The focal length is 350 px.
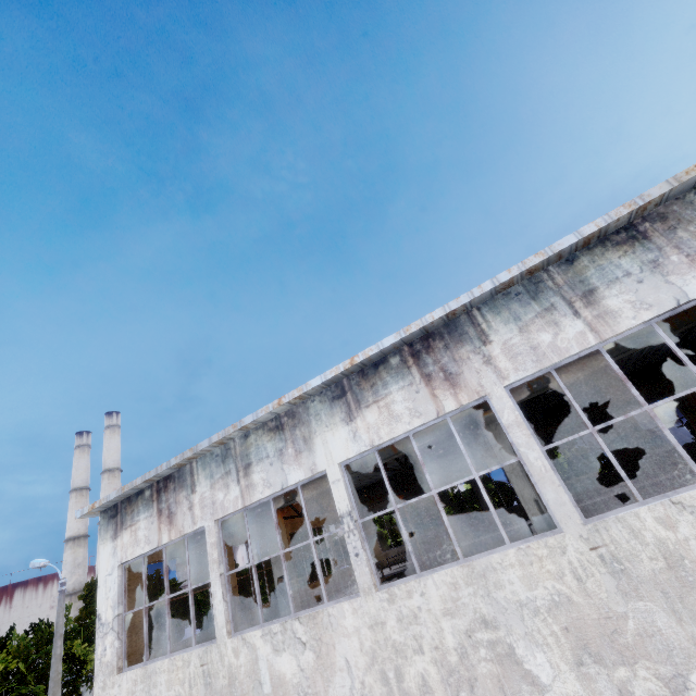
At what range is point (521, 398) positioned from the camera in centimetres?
946

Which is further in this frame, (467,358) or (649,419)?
(649,419)

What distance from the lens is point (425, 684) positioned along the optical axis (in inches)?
242

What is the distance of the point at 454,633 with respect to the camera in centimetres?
618

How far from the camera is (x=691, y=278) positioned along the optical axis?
6156 millimetres

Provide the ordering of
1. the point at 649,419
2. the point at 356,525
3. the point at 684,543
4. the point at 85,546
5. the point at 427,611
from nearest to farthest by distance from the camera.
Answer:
1. the point at 684,543
2. the point at 427,611
3. the point at 356,525
4. the point at 85,546
5. the point at 649,419

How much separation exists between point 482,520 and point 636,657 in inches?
745

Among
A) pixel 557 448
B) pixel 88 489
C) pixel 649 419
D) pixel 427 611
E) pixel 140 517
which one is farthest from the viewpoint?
pixel 649 419

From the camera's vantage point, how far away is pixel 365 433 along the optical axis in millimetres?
8156

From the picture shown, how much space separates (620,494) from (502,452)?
13611mm

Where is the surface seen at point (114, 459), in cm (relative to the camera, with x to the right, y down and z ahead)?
(-3136, 1498, 4678)

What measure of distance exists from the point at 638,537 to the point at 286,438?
7.23 meters

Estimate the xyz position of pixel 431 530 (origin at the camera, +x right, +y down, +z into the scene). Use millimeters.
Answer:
(5618, 12301, 23500)

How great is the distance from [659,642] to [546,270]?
6.35 m

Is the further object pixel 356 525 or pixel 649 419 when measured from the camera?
pixel 649 419

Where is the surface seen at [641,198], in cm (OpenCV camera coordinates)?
(551, -281, 655)

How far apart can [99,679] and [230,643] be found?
4.93 m

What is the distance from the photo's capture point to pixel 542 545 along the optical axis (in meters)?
5.98

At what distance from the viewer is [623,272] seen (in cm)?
668

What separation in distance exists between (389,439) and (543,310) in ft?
14.0

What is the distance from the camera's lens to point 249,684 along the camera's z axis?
762 centimetres

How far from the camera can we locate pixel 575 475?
2852 centimetres

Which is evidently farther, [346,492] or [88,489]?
[88,489]
